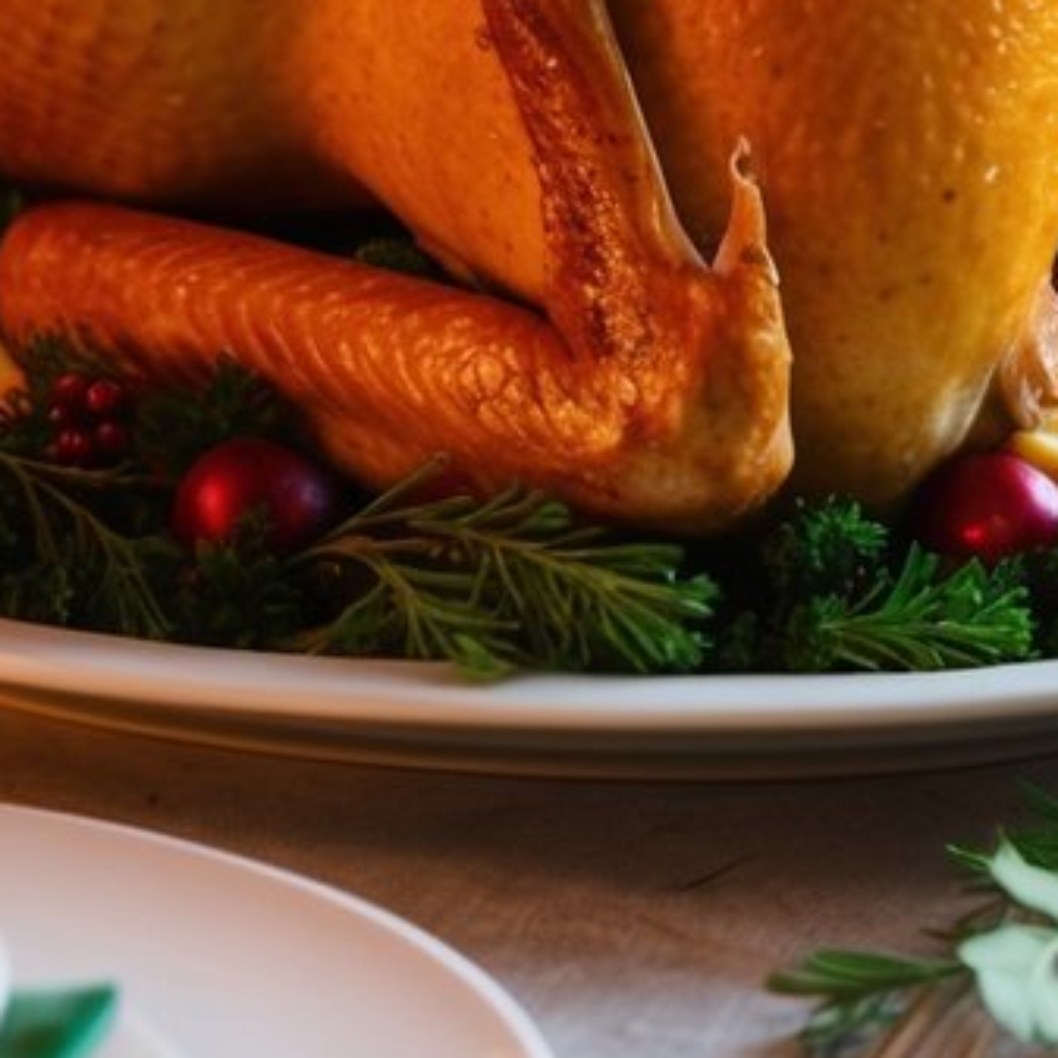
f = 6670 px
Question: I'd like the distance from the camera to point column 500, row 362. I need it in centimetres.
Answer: Close to 113.0 cm.

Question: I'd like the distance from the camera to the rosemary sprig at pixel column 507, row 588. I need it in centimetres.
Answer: Close to 110.7 cm.

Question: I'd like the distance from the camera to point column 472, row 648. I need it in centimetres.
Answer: Close to 109.6 cm.

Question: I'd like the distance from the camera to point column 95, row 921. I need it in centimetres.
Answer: Close to 102.1 cm.

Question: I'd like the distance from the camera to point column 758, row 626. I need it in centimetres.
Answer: Close to 111.9 cm.

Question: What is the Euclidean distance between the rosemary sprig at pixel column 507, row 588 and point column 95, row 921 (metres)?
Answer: Somewhere around 0.112 m.

